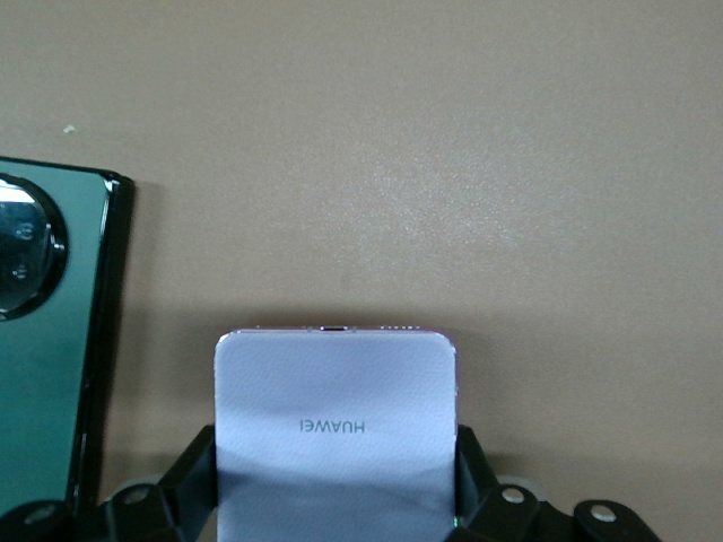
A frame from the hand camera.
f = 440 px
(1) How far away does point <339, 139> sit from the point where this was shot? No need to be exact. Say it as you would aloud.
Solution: Fifteen centimetres.
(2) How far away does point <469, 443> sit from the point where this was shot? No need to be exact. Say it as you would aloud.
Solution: Fourteen centimetres.
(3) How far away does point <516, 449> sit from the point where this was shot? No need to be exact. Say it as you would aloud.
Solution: Fifteen centimetres.
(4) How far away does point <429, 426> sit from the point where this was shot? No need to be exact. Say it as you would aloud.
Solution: Thirteen centimetres.
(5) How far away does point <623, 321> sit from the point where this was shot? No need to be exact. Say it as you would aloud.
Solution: Fourteen centimetres.
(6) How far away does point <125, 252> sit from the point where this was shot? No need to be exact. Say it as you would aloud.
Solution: Fifteen centimetres.
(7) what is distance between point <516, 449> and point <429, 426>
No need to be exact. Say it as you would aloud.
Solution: Four centimetres.
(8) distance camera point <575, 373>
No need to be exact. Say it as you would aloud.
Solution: Fourteen centimetres.
